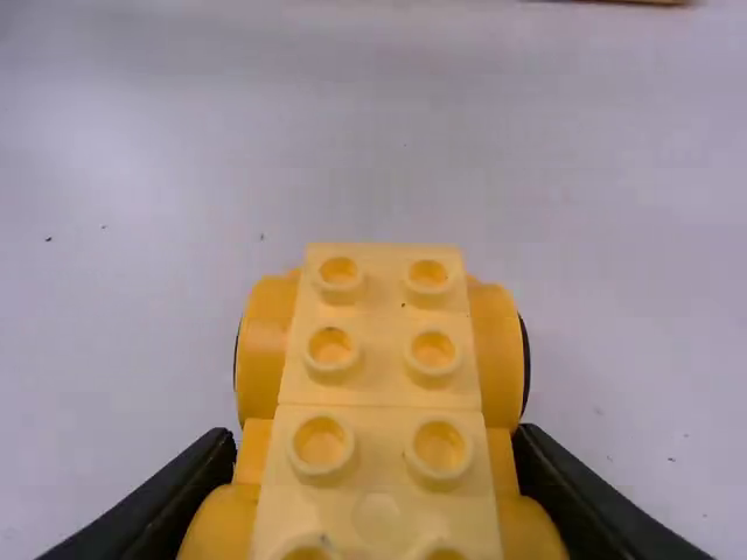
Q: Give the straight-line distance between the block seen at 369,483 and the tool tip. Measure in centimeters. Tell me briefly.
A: I estimate 3.6 centimeters.
